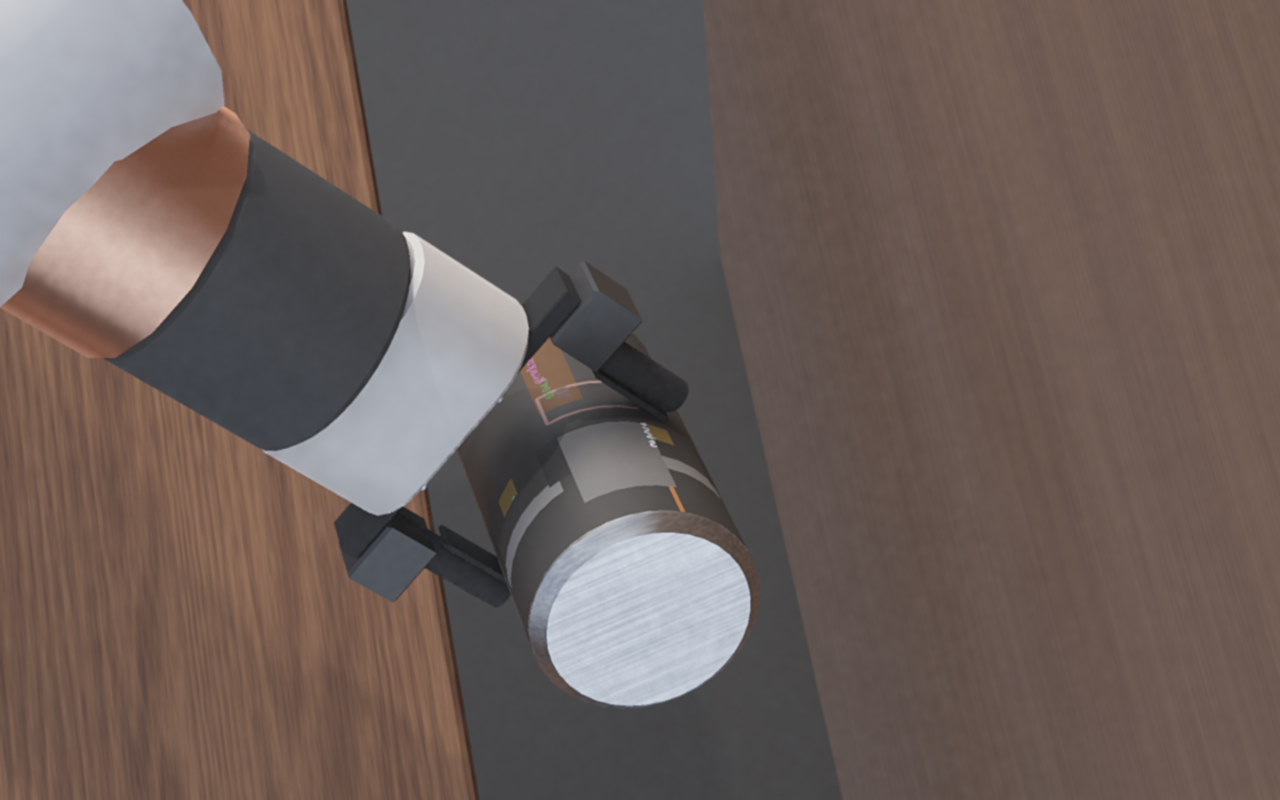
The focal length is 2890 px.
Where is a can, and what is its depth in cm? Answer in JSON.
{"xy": [609, 537], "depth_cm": 77.9}
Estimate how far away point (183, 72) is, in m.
0.719
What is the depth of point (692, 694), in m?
1.946
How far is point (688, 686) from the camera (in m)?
0.811
